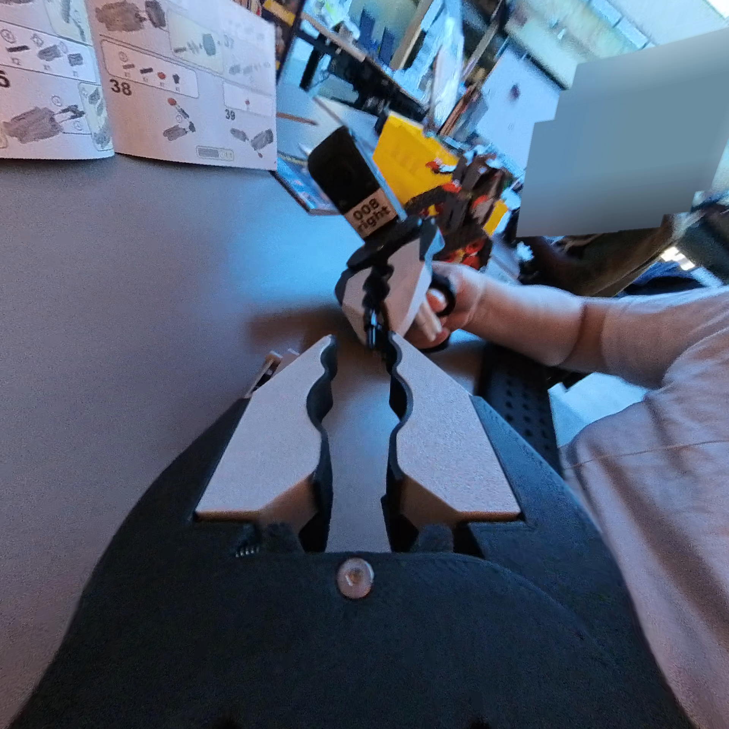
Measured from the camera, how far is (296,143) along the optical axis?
49.2cm

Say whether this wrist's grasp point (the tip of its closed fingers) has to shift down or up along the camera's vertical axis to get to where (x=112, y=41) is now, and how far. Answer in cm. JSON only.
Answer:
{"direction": "up", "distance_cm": 21.0}

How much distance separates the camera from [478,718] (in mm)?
37

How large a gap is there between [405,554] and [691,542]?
269 mm

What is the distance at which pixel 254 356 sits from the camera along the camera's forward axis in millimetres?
202

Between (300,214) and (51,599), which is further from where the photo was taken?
(300,214)

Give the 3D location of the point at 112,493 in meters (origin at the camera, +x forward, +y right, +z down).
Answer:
(0.123, -0.102, 0.052)

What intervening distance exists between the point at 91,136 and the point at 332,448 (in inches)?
10.67

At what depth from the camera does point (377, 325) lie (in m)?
0.159

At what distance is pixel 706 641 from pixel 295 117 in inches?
32.35

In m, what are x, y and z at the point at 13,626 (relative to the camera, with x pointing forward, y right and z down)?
(0.093, -0.107, 0.080)

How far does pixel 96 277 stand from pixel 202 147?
0.193 m

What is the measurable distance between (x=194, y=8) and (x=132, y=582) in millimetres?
384

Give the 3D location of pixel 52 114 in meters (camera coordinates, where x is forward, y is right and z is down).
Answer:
(0.189, -0.193, -0.154)

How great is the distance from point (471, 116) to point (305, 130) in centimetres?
87.2

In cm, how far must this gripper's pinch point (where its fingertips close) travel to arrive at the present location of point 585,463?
28.4

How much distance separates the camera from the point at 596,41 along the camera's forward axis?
15.083 ft

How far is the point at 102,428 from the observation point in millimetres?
135

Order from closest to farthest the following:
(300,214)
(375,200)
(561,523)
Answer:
1. (561,523)
2. (375,200)
3. (300,214)

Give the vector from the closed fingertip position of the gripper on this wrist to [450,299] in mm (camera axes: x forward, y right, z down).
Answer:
(69, 63, -33)

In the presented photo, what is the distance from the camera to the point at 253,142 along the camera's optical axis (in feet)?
1.106

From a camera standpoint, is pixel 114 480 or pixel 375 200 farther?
pixel 375 200

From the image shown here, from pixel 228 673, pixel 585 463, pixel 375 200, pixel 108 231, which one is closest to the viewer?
pixel 228 673

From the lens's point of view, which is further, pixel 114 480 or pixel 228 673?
pixel 114 480

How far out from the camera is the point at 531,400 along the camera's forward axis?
1.129 feet

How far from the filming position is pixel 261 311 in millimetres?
229

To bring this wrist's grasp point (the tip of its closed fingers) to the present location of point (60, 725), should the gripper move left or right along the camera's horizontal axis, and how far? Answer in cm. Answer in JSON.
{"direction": "left", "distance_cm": 3.7}
